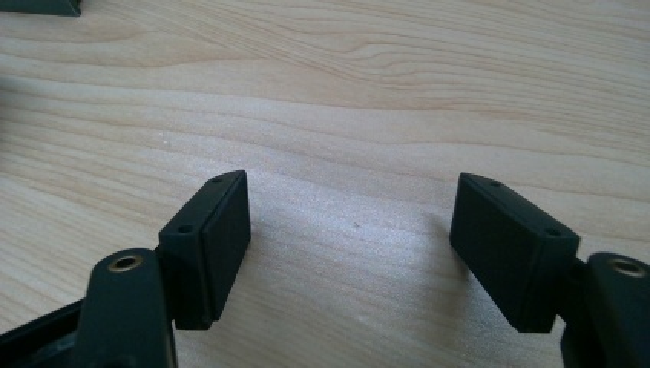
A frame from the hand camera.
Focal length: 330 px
Pixel <334, 236> has a depth from the camera of 4.2 inches.
The estimated depth of pixel <246, 301> from the camera is 3.8 inches.
The estimated depth of pixel <353, 247> from the camera is 4.1 inches.
Measured in 3D, the distance from pixel <419, 175> to pixel <334, 236> is 1.5 inches.
The picture puts pixel <595, 177> at a depth of 4.6 inches.
Between pixel <178, 103> and pixel <276, 284>, the one more in the foreground is pixel <276, 284>.
From the viewpoint of this photo, pixel <419, 175> is 4.6 inches away.
The Euclidean distance from pixel <178, 103> to pixel <246, 301> measures 3.3 inches.
